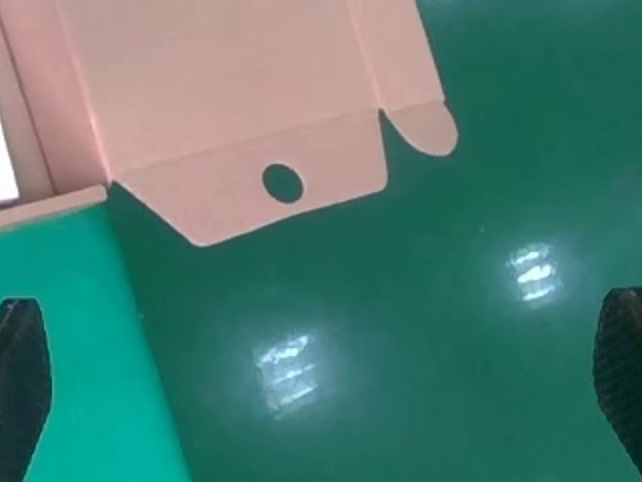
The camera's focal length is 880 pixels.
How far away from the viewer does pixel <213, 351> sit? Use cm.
about 48.2cm

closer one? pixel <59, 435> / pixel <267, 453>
pixel <59, 435>

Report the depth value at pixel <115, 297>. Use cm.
about 45.1cm

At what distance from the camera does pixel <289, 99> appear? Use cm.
about 49.5cm

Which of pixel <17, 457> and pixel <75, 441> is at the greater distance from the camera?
pixel <75, 441>

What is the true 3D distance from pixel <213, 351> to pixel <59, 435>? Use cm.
about 10.1cm

